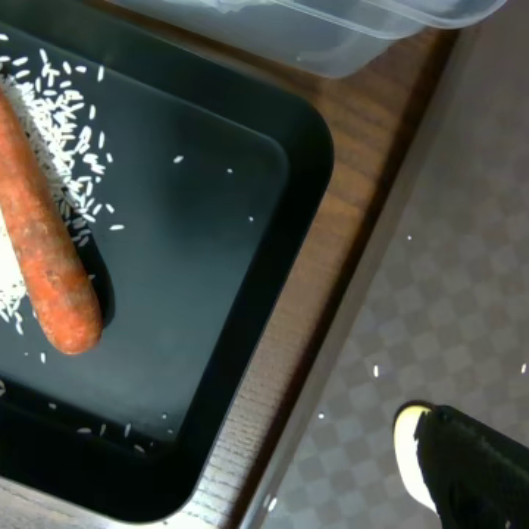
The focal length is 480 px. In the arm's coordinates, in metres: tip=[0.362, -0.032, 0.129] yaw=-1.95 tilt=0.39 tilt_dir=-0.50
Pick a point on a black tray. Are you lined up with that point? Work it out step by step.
Black tray: pixel (197, 257)
Going straight down, the gripper lands at: (188, 317)
Gap right in the image ≈ 0.005 m
Gap up in the image ≈ 0.029 m
Image right, in the arm's axes = (cos(yaw), sin(yaw)) = (cos(-1.95), sin(-1.95)) = (-0.370, -0.929)
Image up, in the arm's axes = (-sin(yaw), cos(yaw)) = (0.929, -0.370)
Move = gap right · image right + gap up · image up = 0.005 · (-0.370, -0.929) + 0.029 · (0.929, -0.370) = (0.025, -0.015) m
Goal = tip + move = (0.362, -0.032) + (0.025, -0.015) = (0.387, -0.047) m
Length of the move = √(0.025² + (-0.015)²) = 0.029 m
Lined up (within 0.02 m)? 0.029 ≥ 0.02, so no
